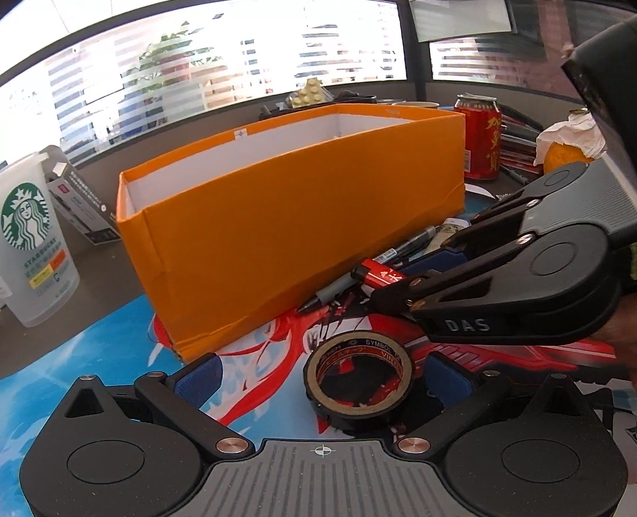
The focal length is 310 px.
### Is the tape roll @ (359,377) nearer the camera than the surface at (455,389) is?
No.

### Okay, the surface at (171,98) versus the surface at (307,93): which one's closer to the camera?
The surface at (171,98).

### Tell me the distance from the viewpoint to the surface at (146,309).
About 9.3 inches.

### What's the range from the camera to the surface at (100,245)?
About 15.4 inches.

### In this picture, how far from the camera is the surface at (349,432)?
About 5.1 inches.

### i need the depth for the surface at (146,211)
About 5.2 inches.

